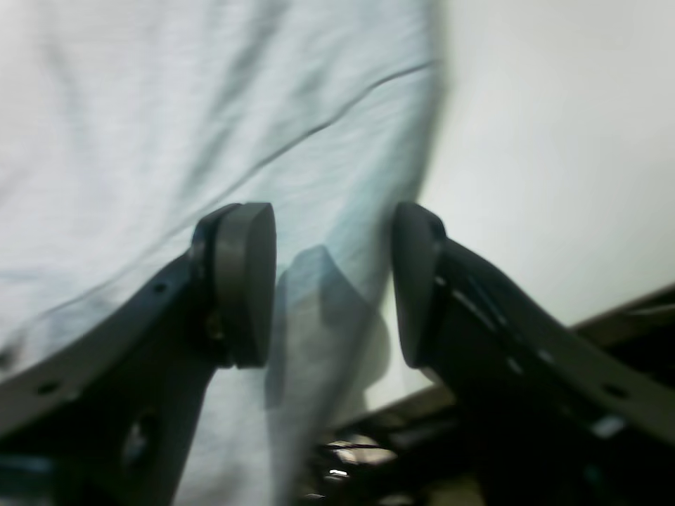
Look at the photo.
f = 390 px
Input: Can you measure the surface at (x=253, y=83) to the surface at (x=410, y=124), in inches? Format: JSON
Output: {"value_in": 3.3}
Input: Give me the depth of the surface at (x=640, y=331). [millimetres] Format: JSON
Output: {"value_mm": 97}
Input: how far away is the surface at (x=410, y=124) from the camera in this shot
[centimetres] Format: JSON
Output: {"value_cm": 13.7}
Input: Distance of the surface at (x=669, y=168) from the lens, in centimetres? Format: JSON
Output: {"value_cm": 9.8}
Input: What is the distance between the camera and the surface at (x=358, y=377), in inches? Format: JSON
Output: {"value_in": 4.6}
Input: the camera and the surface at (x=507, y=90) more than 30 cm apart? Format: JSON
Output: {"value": false}
